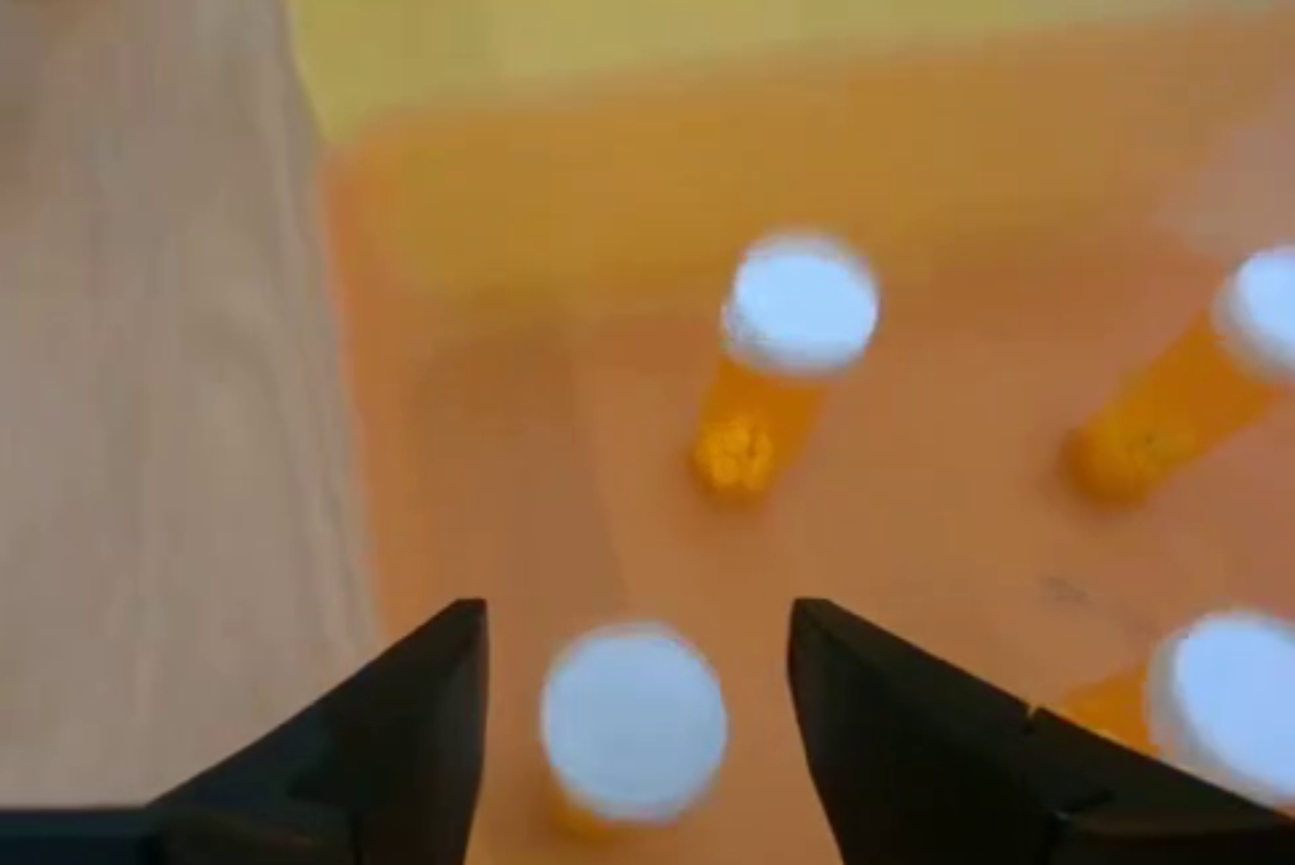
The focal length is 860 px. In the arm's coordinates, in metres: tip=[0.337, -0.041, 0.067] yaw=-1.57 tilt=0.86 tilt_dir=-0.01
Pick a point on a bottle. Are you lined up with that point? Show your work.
Bottle: at (1291, 331)
Where the gripper would land if lowered straight down: (626, 669)
Error right in the picture: about 0.124 m
Error up in the picture: about 0.064 m
Picture right, in the arm's axes = (cos(yaw), sin(yaw)) = (cos(-1.57), sin(-1.57)) = (0.001, -1.000)
Picture up, in the arm's axes = (-sin(yaw), cos(yaw)) = (1.000, 0.001)
Move = error right * picture right + error up * picture up = 0.124 * (0.001, -1.000) + 0.064 * (1.000, 0.001) = (0.064, -0.124) m
Target = tip + move = (0.337, -0.041) + (0.064, -0.124) = (0.401, -0.165) m
Distance to move = sqrt(0.064^2 + (-0.124)^2) = 0.140 m
Lined up (within 0.02 m)? 0.140 >= 0.02, so no
